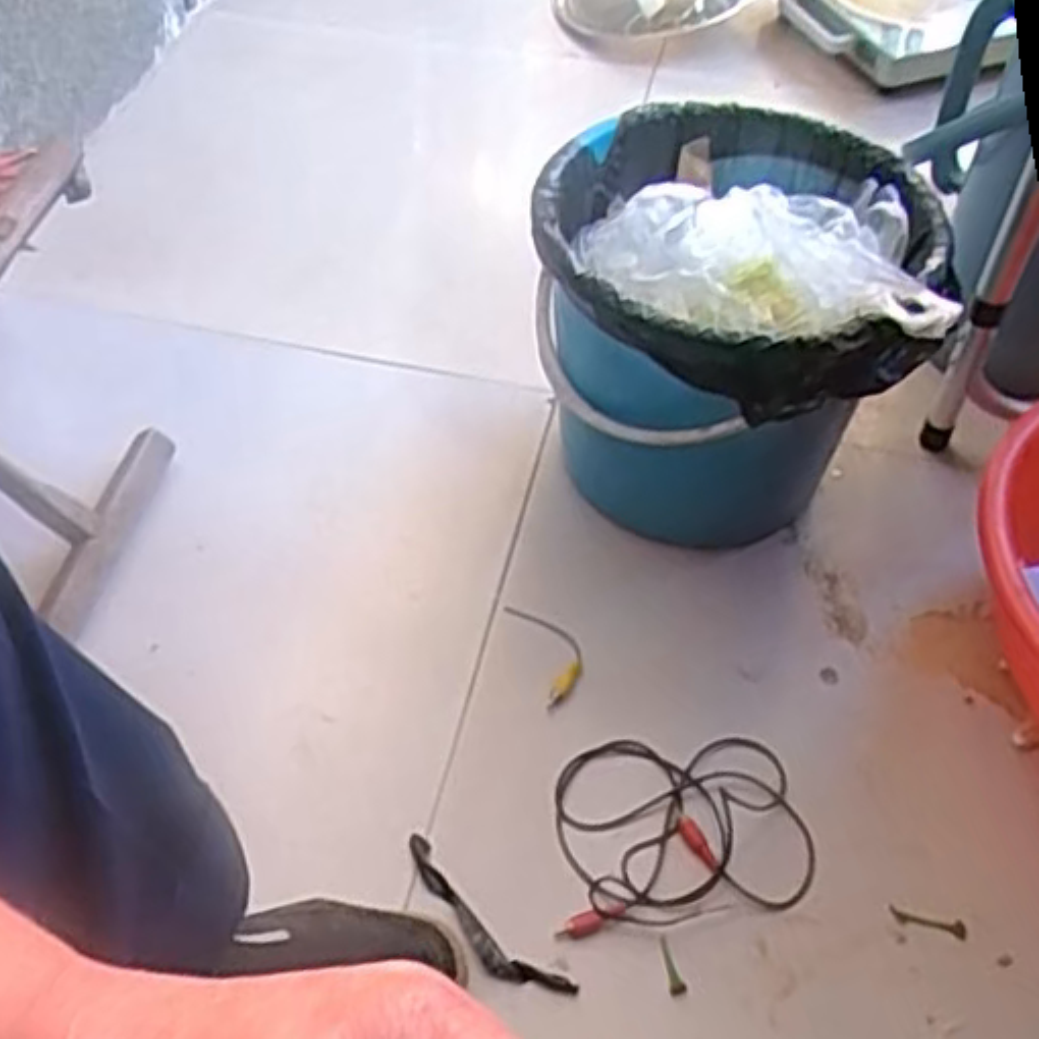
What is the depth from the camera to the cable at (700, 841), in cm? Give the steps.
Edges: (555, 833), (812, 835)
Physical size parallel to the image plane ≈ 16.7 cm
Size in pixels = sqrt((812 - 555)^2 + (835 - 833)^2) = 257 px
Focal length ≈ 1170 px
Distance from the camera = focal length * physical size / size in pixels = 1170 * 16.7 / 257 = 76.0 cm
